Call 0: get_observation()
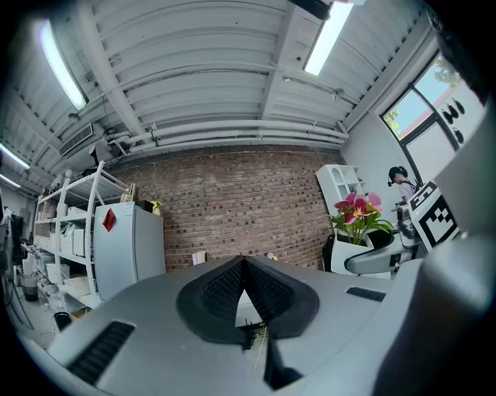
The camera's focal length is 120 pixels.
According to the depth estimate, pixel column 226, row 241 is 1.3 meters from the camera.
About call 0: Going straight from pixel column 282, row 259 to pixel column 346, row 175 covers 1.8 meters.
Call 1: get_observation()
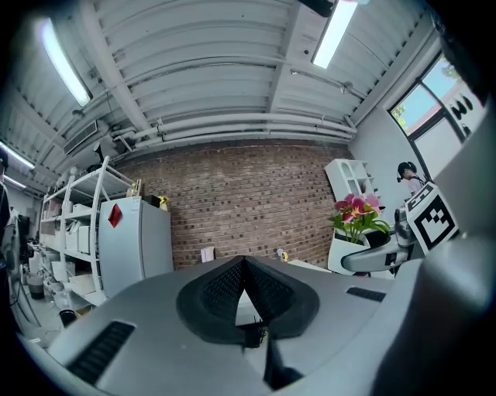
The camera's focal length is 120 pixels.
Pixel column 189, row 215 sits 1.3 meters from the camera.
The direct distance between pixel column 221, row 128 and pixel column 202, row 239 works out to 1.5 meters.
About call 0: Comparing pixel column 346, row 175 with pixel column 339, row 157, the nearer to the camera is pixel column 346, row 175.
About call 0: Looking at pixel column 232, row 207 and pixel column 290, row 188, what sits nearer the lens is pixel column 232, row 207.
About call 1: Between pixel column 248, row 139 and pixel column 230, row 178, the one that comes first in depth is pixel column 230, row 178.
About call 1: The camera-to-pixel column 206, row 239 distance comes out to 1.3 meters.
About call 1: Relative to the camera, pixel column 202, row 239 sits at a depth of 1.3 meters.
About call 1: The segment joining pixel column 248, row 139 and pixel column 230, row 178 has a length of 0.8 meters.
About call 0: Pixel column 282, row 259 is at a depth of 1.3 meters.
